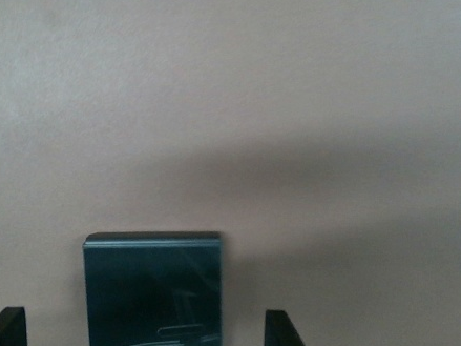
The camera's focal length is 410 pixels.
[request] Along the approach axis, how far is the black phone at (154, 308) ahead of the jaws? Reply in plain English.
[reply] Only counting the approach direction, the black phone at (154, 308) is forward of the fingertip plane by 1.7 inches.
